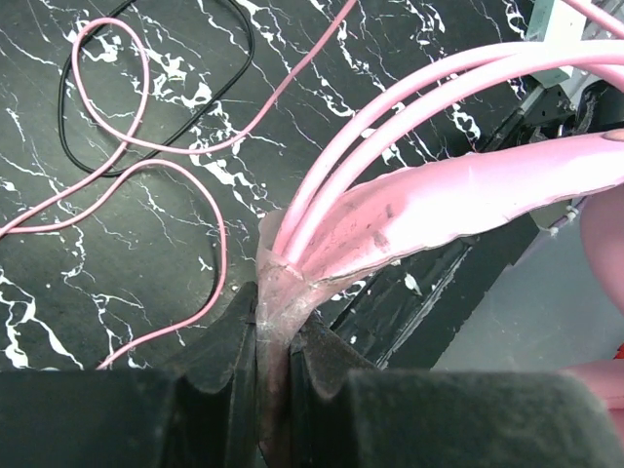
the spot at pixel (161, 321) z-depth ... 351mm.
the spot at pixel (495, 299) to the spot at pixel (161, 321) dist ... 378mm.
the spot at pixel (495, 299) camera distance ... 509mm.
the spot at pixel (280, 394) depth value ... 97mm.
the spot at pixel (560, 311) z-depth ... 552mm.
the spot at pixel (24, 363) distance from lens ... 307mm.
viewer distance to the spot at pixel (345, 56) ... 434mm.
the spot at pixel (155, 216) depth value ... 352mm.
